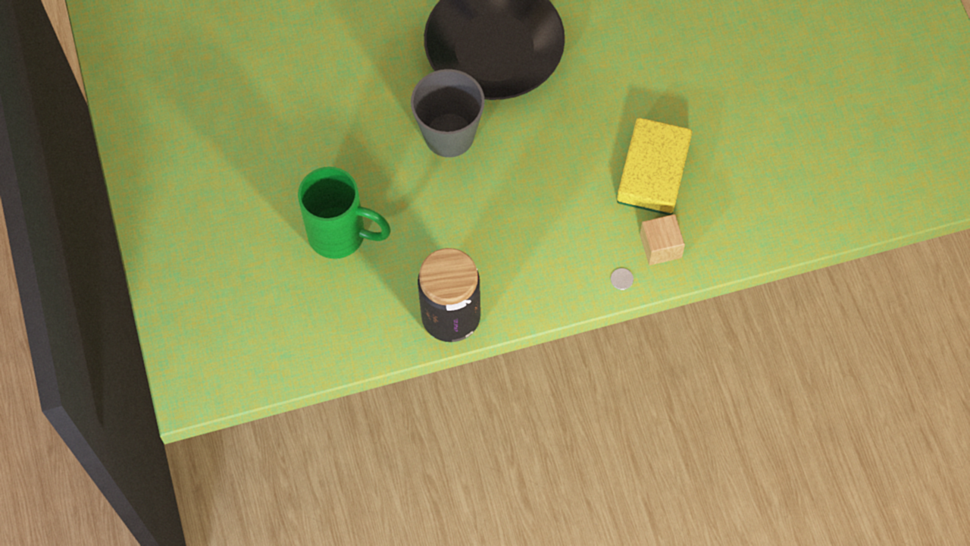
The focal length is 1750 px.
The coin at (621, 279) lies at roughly 2.0 meters from the camera.
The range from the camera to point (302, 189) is 1.9 meters.
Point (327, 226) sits 1.9 meters from the camera.
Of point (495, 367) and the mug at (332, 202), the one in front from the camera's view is the mug at (332, 202).
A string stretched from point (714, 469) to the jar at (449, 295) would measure 0.9 meters.
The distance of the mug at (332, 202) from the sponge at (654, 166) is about 0.4 meters.
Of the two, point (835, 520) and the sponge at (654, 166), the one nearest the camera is the sponge at (654, 166).
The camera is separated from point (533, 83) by 2.0 meters.
